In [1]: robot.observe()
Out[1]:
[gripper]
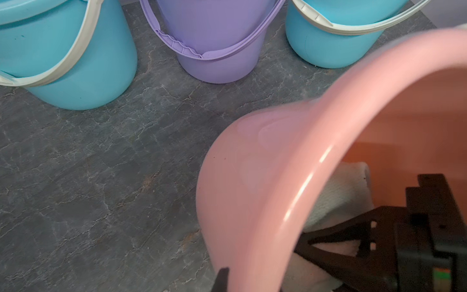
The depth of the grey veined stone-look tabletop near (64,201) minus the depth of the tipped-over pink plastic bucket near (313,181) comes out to 253 mm.
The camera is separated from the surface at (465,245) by 90 mm.
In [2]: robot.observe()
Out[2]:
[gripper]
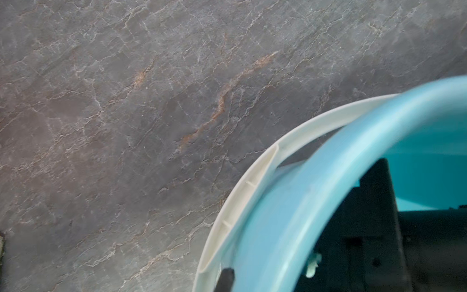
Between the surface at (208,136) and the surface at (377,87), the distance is 226 mm.
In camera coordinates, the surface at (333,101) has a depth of 277 mm.
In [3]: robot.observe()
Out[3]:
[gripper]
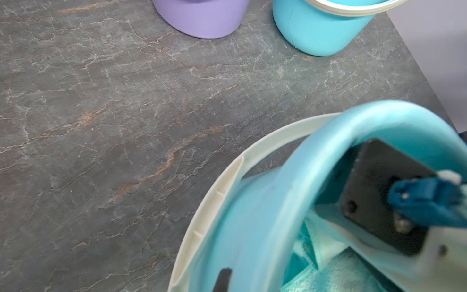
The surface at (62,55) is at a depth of 305 mm.
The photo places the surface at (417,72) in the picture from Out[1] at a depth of 63 mm.
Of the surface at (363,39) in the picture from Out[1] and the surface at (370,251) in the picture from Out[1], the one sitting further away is the surface at (363,39) in the picture from Out[1].
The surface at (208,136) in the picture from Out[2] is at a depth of 279 mm.
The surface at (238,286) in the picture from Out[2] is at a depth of 70 mm.
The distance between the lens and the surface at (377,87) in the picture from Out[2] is 277 mm.
